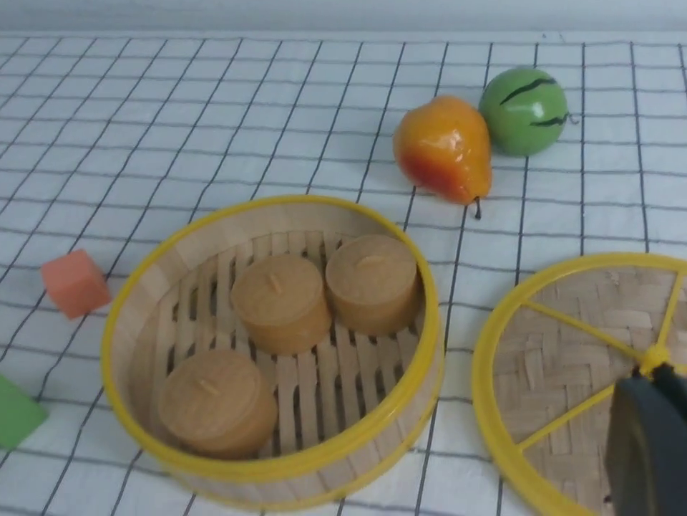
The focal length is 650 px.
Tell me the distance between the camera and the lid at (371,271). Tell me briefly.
It's about 43.5 centimeters away.
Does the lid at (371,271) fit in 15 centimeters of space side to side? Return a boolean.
true
